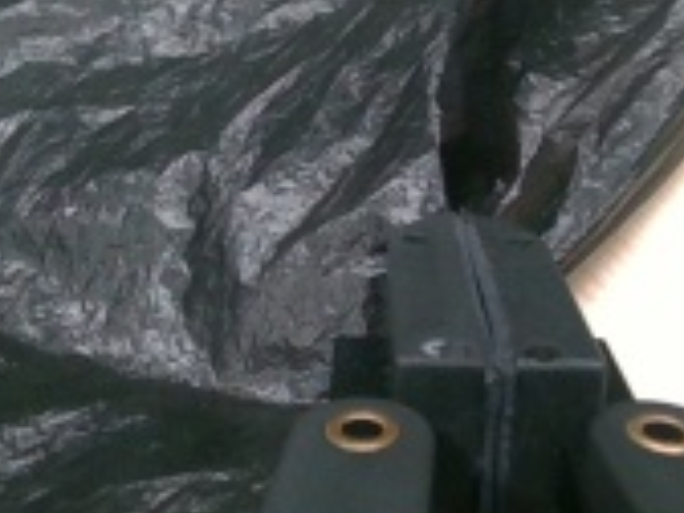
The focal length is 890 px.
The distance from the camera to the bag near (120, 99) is 167 mm.
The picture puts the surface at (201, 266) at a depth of 151 mm.
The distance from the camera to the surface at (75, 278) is 153 mm.
